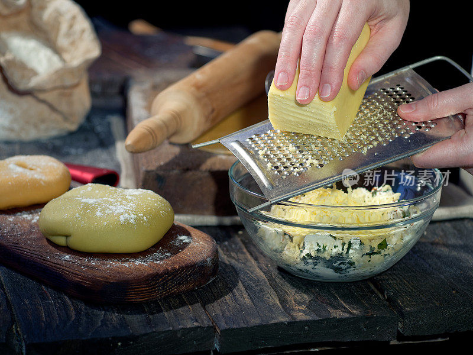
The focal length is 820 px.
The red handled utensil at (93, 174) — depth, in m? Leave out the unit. 0.80
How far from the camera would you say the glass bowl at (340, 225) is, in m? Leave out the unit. 0.62
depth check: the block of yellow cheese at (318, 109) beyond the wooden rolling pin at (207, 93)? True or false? False
